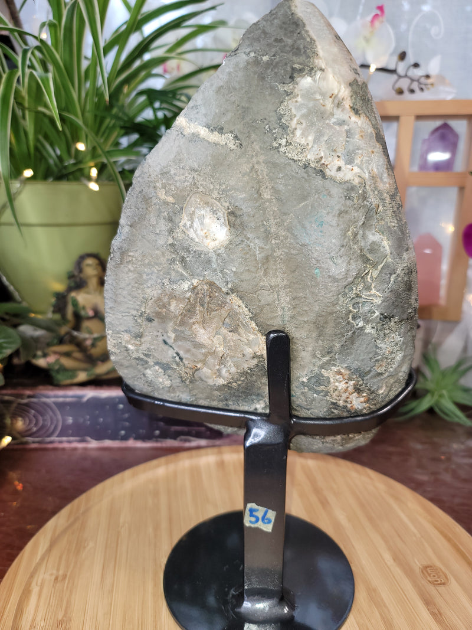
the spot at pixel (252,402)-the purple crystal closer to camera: The spot at pixel (252,402).
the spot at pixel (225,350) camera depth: 45.4 cm.
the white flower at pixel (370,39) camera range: 73.8 cm.
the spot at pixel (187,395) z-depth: 47.7 cm.
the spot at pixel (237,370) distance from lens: 45.6 cm.
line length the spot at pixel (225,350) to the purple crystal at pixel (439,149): 46.9 cm.
